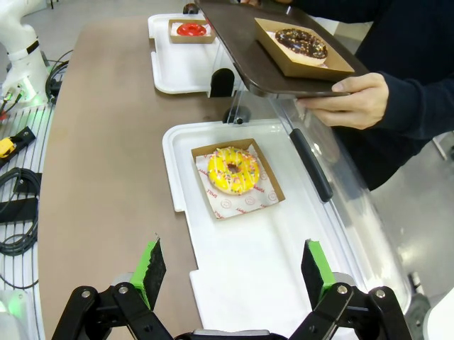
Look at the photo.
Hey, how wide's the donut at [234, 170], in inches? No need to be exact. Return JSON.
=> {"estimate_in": 4}
